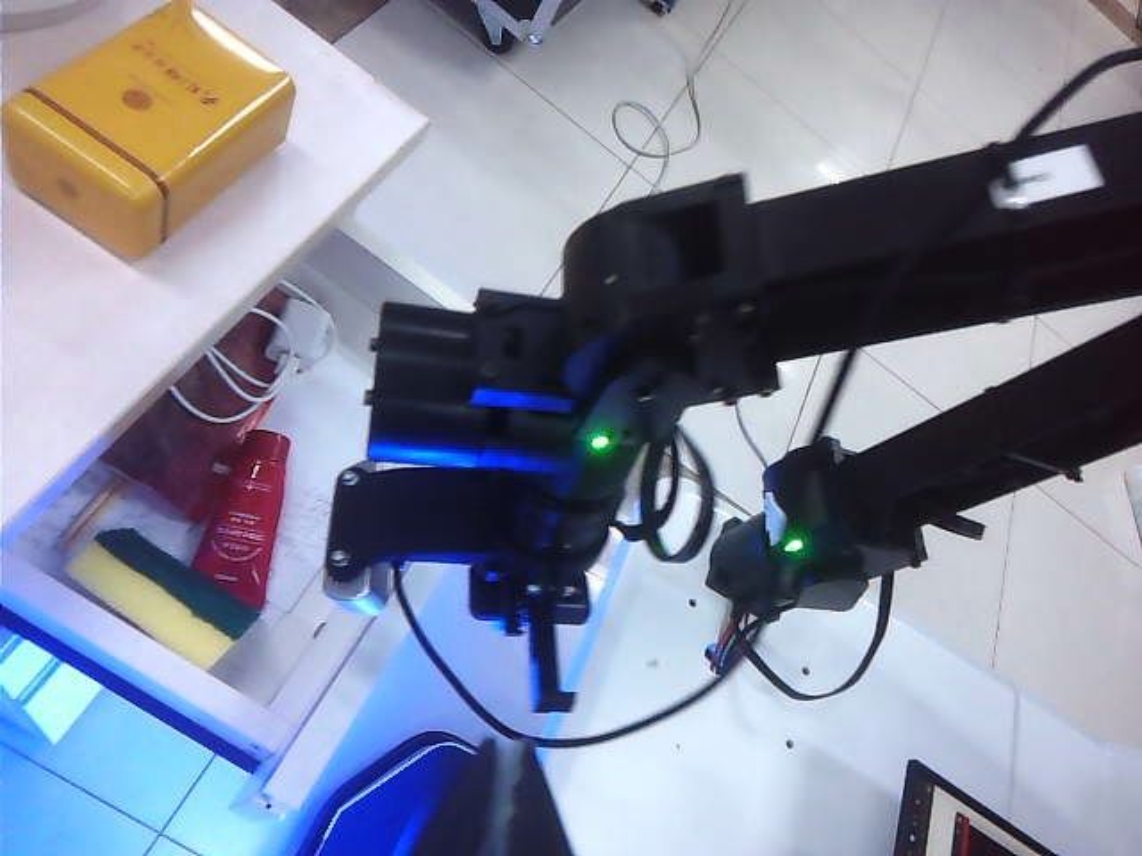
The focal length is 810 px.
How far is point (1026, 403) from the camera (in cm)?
35.1
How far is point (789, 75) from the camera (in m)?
2.266
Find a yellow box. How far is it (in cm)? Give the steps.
Location: (147, 120)
Opposite edges: (44, 206), (240, 40)
Size in pixels = √((240 − 44)² + (206 − 40)²) = 257 px
True size ≈ 14.4 cm
Distance from the camera = focal length × true size ÷ size in pixels = 810 × 14.4 ÷ 257 = 45.4 cm
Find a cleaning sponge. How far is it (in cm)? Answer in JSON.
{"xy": [166, 582], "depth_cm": 49.1}
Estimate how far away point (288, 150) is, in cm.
53.2
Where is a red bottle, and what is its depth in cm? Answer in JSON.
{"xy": [247, 518], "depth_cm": 56.5}
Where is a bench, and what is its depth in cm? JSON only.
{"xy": [109, 304], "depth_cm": 44.0}
